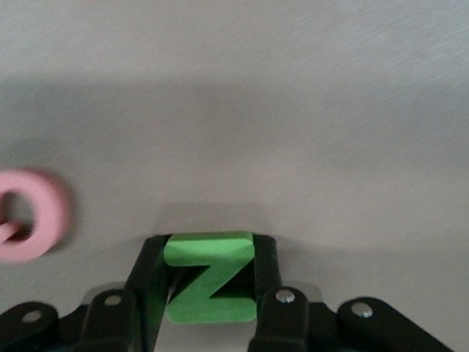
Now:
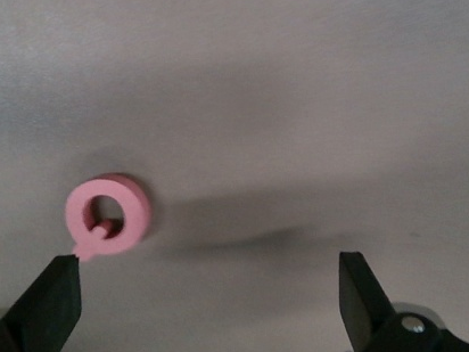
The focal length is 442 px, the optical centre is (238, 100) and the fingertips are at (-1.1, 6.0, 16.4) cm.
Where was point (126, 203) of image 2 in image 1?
[44, 205]
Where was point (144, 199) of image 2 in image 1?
[65, 206]
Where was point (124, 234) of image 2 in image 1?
[31, 241]
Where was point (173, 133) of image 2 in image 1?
[118, 139]
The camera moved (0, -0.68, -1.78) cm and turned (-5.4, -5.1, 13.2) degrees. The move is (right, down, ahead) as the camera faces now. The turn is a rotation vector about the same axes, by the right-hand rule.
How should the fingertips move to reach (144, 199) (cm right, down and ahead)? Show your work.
In image 1: (65, 206)
Lens distortion: small
Without the rotation = (65, 206) rotated by (5.4, 5.1, -13.2) degrees = (134, 191)
Shift in x = 134 − 144 = -10 px
Pixels from centre = 134 − 238 = -104 px
Depth = (focal length × move right − pixels from centre × move ahead) / shift = (442 × 0 − (-104) × (-1.78)) / (-10) = (0 − 185.12) / (-10) = -185.12 / (-10) = 18.5 cm
Right of the camera = (x − centre x) × depth / focal length = (144 − 238) × 18.5 / 442 = -3.9 cm
Down from the camera = (y − centre y) × depth / focal length = (199 − 100) × 18.5 / 442 = 4.1 cm
From the fingertips = (right, down, depth) − fingertips = (-3.9, 4.1, 18.5) − (-1.1, 6.0, 16.4) = (-2.8, -1.9, 2.1) cm
Would closing now pinch that exact spot? no
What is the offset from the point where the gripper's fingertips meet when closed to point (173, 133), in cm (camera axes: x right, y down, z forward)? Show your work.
In image 1: (118, 139)
Lens distortion: small
Without the rotation = (118, 139) rotated by (5.4, 5.1, -13.2) degrees = (167, 118)
Shift in y = 118 − 133 = -15 px
Pixels from centre = 118 − 100 = 18 px
Depth = (focal length × move down − pixels from centre × move ahead) / shift = (442 × (-0.68) − 18 × (-1.78)) / (-15) = (-300.56 − (-32.04)) / (-15) = -268.52 / (-15) = 17.9 cm
Right of the camera = (x − centre x) × depth / focal length = (173 − 238) × 17.9 / 442 = -2.6 cm
Down from the camera = (y − centre y) × depth / focal length = (133 − 100) × 17.9 / 442 = 1.3 cm
From the fingertips = (right, down, depth) − fingertips = (-2.6, 1.3, 17.9) − (-1.1, 6.0, 16.4) = (-1.5, -4.7, 1.5) cm
Would closing now pinch that exact spot? no
